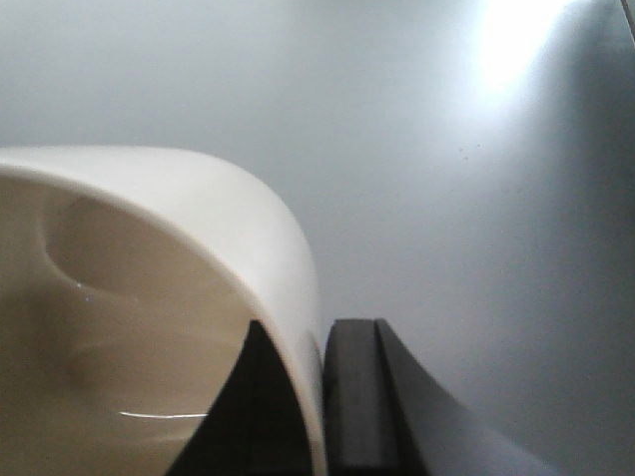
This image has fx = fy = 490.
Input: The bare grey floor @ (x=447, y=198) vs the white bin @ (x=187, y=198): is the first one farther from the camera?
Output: Yes
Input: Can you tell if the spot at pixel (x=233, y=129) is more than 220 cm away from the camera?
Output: No
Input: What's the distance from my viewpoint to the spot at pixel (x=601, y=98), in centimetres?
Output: 148.9 cm
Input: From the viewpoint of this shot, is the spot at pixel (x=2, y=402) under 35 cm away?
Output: Yes
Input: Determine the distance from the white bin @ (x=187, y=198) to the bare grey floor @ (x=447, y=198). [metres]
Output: 1.283 m
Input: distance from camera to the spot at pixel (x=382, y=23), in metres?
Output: 1.037 m
